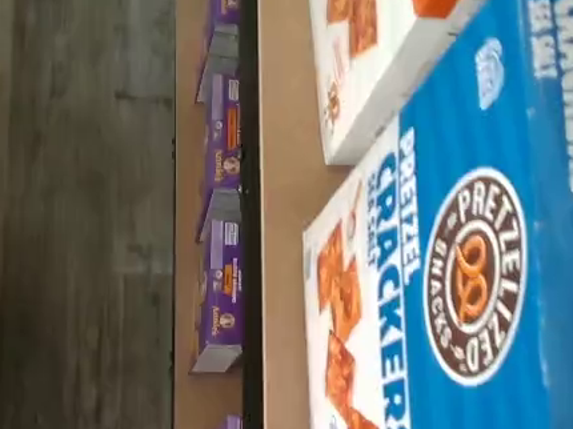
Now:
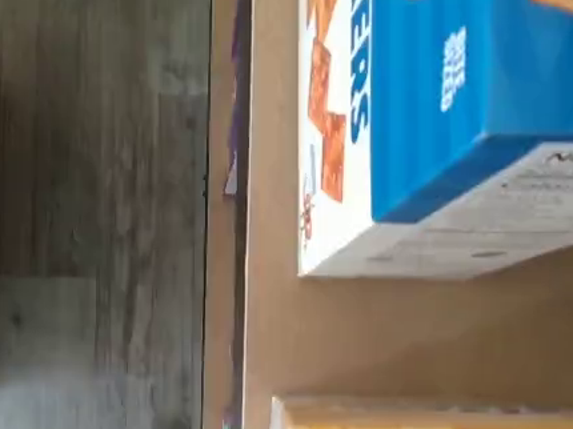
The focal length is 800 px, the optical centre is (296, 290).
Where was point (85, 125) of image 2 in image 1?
[52, 307]
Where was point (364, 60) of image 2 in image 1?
[400, 396]
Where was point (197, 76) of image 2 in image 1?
[162, 257]
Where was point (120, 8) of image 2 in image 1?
[86, 195]
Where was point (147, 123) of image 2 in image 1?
[112, 302]
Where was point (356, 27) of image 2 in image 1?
[387, 360]
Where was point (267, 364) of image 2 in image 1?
out of view
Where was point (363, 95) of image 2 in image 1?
[400, 425]
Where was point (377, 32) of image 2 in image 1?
[415, 388]
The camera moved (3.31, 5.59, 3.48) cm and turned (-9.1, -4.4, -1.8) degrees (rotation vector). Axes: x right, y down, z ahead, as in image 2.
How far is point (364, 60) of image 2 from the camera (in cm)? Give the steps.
Match in image 1: (400, 396)
Lens distortion: small
With the camera's turn undone = (400, 396) rotated by (9.1, 4.4, 1.8) degrees = (461, 273)
Shift in y = 273 - 60 = 213 px
Pixels from centre = 273 - 290 = -17 px
Depth = (focal length × move down - pixels from centre × move ahead) / shift = (800 × 5.59 - (-17) × 3.48) / 213 = (4472 - (-59.16)) / 213 = 4531.16 / 213 = 21.3 cm
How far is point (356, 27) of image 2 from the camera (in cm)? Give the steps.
Match in image 1: (387, 360)
Lens distortion: small
With the camera's turn undone = (387, 360) rotated by (9.1, 4.4, 1.8) degrees = (450, 237)
Shift in y = 237 - 27 = 210 px
Pixels from centre = 237 - 290 = -53 px
Depth = (focal length × move down - pixels from centre × move ahead) / shift = (800 × 5.59 - (-53) × 3.48) / 210 = (4472 - (-184.44)) / 210 = 4656.44 / 210 = 22.2 cm
